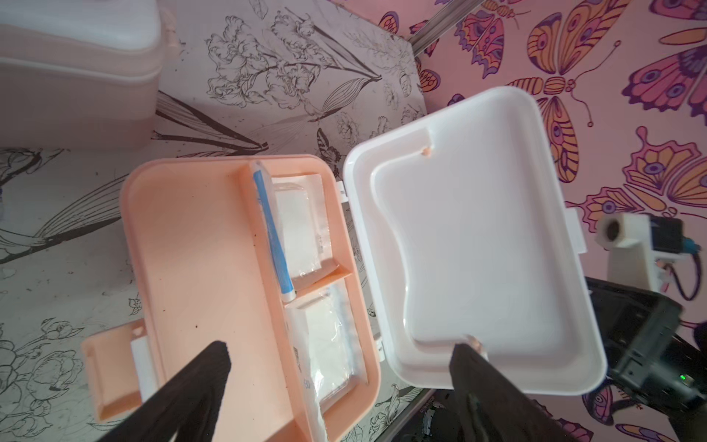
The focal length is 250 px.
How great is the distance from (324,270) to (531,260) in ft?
0.56

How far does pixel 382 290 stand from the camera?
24.3cm

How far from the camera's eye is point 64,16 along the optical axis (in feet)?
0.39

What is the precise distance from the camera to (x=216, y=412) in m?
0.09

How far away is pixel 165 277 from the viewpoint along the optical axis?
16.0cm

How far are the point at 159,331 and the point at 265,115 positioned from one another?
280 millimetres

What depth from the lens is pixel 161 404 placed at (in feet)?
0.21

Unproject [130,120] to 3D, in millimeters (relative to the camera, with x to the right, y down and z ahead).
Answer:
(-169, -72, 197)

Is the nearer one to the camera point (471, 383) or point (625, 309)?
point (471, 383)

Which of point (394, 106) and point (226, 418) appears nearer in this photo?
point (226, 418)

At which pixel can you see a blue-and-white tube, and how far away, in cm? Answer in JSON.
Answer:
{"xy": [273, 234], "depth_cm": 18.1}

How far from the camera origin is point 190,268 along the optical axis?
0.17 meters

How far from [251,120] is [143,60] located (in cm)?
18.9

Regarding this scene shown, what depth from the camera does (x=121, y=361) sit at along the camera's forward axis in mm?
142

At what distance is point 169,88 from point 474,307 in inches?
15.01

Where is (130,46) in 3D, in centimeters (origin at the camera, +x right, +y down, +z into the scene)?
(-11.7, -8.8, 13.7)

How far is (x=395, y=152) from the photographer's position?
0.769 ft

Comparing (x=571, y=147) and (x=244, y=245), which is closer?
(x=244, y=245)
